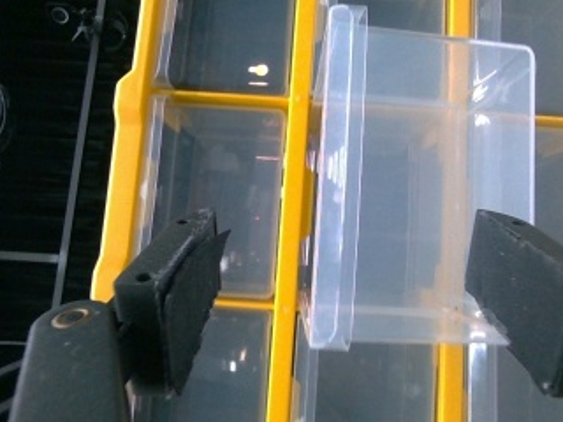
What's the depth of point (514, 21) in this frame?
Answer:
23.2 centimetres.
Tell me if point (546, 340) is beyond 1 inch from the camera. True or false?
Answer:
True.
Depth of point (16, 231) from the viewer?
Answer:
211.8 centimetres.
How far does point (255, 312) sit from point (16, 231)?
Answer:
235.0 centimetres.
